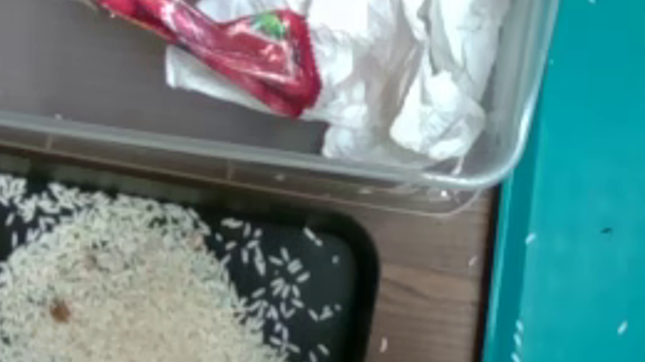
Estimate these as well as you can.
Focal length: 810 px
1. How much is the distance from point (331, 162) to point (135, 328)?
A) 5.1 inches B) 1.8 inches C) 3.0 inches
A
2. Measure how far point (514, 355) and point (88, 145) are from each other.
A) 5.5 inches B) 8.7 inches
B
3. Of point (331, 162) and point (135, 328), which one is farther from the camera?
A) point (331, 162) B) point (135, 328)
B
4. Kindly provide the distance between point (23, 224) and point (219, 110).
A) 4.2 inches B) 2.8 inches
A
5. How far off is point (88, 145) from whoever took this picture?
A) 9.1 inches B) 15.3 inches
B
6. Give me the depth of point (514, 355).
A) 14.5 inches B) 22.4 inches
A
